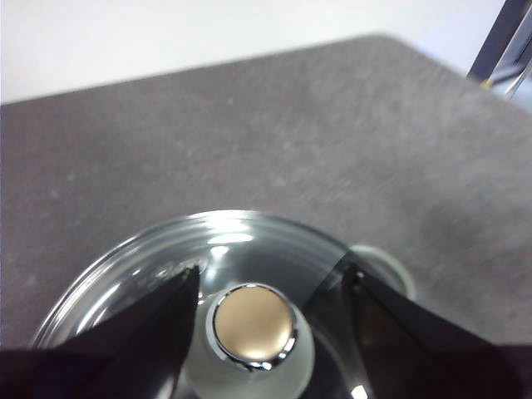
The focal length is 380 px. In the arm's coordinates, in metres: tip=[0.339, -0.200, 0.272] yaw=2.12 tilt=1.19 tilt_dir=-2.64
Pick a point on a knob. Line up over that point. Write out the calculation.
Knob: at (253, 327)
Going straight down, the gripper lands at: (256, 360)
Gap right in the image: about -0.002 m
Gap up in the image: about 0.016 m
Image right, in the arm's axes = (cos(yaw), sin(yaw)) = (cos(2.12), sin(2.12)) = (-0.522, 0.853)
Image up, in the arm's axes = (-sin(yaw), cos(yaw)) = (-0.853, -0.522)
Move = gap right * image right + gap up * image up = -0.002 * (-0.522, 0.853) + 0.016 * (-0.853, -0.522) = (-0.013, -0.010) m
Target = tip + move = (0.339, -0.200) + (-0.013, -0.010) = (0.326, -0.210) m
Distance to move = sqrt((-0.013)^2 + (-0.010)^2) = 0.016 m
Lined up already (within 0.02 m)? 0.016 < 0.02, so yes
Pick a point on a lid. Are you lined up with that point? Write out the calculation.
Lid: at (150, 266)
Going straight down, the gripper lands at: (256, 360)
Gap right in the image: about -0.073 m
Gap up in the image: about 0.091 m
Image right, in the arm's axes = (cos(yaw), sin(yaw)) = (cos(2.12), sin(2.12)) = (-0.522, 0.853)
Image up, in the arm's axes = (-sin(yaw), cos(yaw)) = (-0.853, -0.522)
Move = gap right * image right + gap up * image up = -0.073 * (-0.522, 0.853) + 0.091 * (-0.853, -0.522) = (-0.040, -0.110) m
Target = tip + move = (0.339, -0.200) + (-0.040, -0.110) = (0.299, -0.310) m
Distance to move = sqrt((-0.040)^2 + (-0.110)^2) = 0.117 m
Lined up (within 0.02 m)? 0.117 >= 0.02, so no
